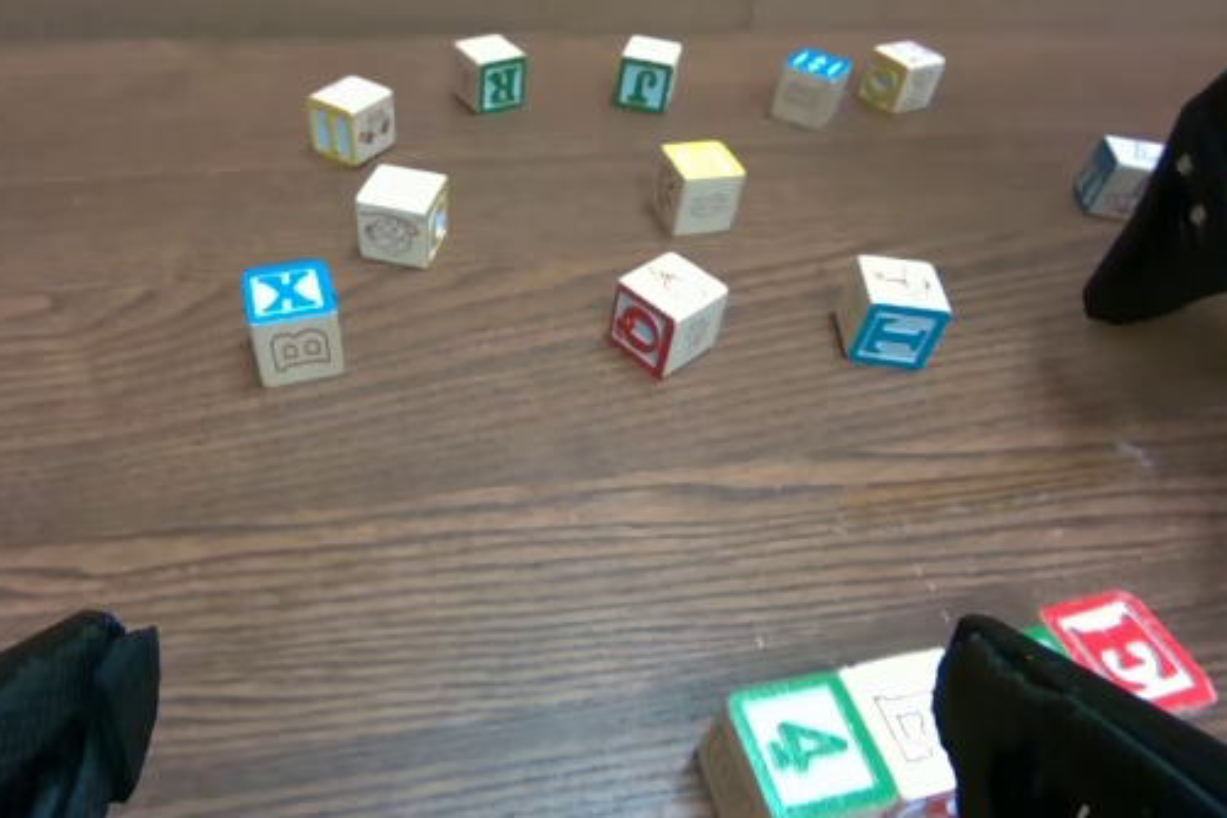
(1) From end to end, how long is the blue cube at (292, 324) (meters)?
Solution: Roughly 0.041 meters.
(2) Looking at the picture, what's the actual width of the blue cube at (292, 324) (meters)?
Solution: Roughly 0.029 meters.
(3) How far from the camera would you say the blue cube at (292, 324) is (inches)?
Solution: Roughly 10.5 inches.
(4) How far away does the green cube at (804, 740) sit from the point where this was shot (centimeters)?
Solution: Roughly 17.2 centimeters.
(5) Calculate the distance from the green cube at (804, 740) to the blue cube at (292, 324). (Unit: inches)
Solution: Roughly 7.6 inches.
